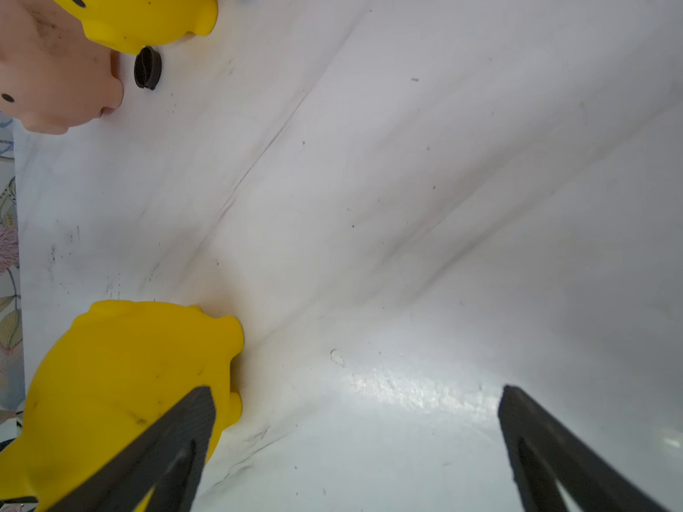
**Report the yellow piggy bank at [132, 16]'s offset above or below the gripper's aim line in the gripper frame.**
Up 121mm

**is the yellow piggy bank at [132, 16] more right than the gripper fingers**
No

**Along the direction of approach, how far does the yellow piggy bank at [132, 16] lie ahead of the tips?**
157mm

